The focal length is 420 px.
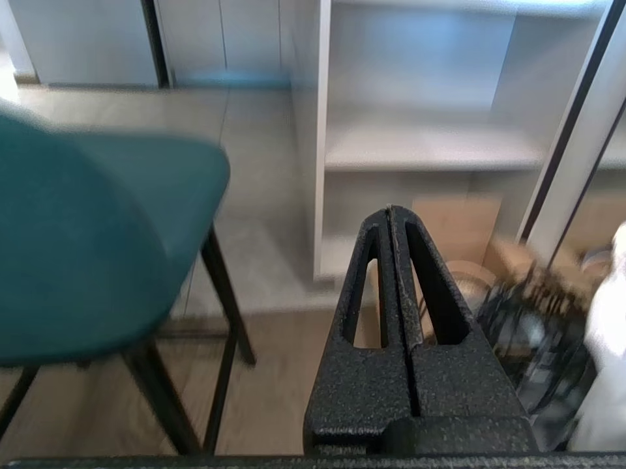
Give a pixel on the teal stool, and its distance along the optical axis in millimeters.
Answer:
(48, 227), 315 millimeters

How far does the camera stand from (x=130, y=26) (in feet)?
7.468

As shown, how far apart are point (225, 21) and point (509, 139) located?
1.886 m

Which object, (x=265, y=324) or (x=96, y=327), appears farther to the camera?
(x=265, y=324)

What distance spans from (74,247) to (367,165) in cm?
70.5

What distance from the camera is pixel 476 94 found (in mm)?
1195

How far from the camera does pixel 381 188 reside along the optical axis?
1423mm

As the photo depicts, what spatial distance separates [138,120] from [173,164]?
1.743 meters

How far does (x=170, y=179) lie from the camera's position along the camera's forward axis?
0.589 meters

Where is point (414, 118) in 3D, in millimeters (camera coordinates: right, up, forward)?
(279, 317, 1127)

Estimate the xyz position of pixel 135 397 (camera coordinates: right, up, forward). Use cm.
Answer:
(-40.2, -37.2, 100.0)

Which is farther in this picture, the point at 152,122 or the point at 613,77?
the point at 152,122

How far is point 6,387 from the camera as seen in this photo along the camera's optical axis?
1024 millimetres

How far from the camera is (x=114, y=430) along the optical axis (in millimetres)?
941

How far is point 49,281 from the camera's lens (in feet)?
1.127

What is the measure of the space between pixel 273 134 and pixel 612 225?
1475 mm

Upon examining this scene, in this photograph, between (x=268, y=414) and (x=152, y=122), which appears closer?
(x=268, y=414)

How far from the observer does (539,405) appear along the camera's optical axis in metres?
0.612
